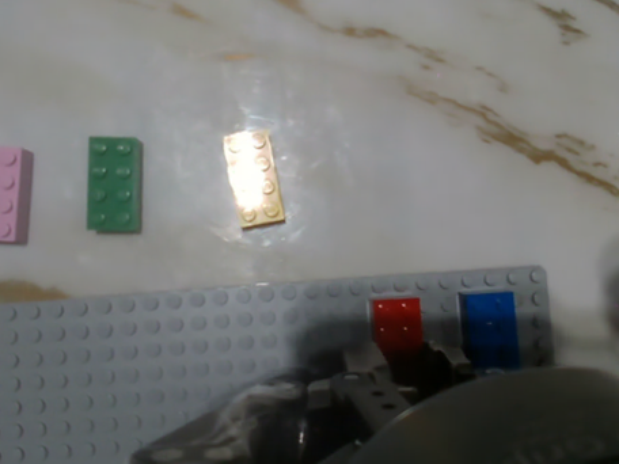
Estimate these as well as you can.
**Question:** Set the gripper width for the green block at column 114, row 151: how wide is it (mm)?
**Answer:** 17 millimeters.

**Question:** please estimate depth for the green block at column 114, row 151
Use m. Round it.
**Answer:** 0.21 meters.

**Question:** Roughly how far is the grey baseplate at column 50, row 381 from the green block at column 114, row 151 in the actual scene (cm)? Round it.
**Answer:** 8 centimeters.

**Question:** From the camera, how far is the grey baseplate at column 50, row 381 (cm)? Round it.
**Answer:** 21 centimeters.

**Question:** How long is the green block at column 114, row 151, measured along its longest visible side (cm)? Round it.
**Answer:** 3 centimeters.

